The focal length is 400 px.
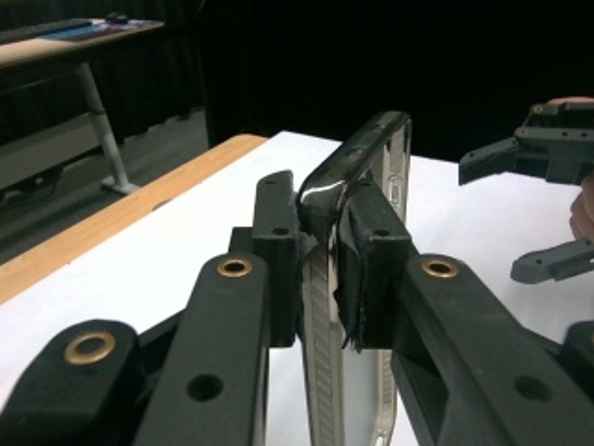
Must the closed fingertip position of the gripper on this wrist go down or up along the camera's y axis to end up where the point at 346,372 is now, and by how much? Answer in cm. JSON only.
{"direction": "down", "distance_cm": 3.9}

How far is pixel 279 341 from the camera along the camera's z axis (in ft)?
0.29

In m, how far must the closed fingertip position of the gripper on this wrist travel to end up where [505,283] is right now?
0.31

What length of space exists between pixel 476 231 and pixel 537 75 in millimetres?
686

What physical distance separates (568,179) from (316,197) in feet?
0.83

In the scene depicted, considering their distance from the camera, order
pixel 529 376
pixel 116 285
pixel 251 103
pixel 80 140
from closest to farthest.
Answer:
pixel 529 376 < pixel 116 285 < pixel 251 103 < pixel 80 140

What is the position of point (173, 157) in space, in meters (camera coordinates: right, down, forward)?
(-0.658, -0.351, 2.130)

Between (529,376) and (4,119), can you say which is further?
(4,119)

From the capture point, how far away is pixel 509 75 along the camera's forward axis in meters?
0.94

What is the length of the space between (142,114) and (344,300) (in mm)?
2499

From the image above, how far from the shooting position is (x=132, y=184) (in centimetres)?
184.7

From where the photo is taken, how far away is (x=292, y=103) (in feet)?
4.87

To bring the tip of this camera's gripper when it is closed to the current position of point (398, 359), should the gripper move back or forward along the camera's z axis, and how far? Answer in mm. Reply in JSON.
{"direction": "back", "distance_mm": 27}

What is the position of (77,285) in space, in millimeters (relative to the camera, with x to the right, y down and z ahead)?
(-217, 61, 391)

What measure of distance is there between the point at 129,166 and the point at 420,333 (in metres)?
2.20

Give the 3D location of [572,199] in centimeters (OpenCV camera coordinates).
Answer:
(31.1, -2.6, 45.9)

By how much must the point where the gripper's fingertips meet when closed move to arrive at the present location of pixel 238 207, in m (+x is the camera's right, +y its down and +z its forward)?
(-0.079, -0.021, 0.381)

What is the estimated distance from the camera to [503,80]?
95.6 cm

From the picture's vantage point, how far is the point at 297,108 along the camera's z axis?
4.851ft

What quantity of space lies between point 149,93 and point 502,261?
234.6 cm

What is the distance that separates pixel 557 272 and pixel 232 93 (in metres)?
1.49

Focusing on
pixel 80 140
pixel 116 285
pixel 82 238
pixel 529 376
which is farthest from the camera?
pixel 80 140

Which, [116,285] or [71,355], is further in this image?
[116,285]

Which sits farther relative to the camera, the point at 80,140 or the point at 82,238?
the point at 80,140

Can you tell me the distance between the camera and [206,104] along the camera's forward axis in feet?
4.98

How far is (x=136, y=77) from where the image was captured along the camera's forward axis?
7.301ft

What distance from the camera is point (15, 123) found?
1738mm
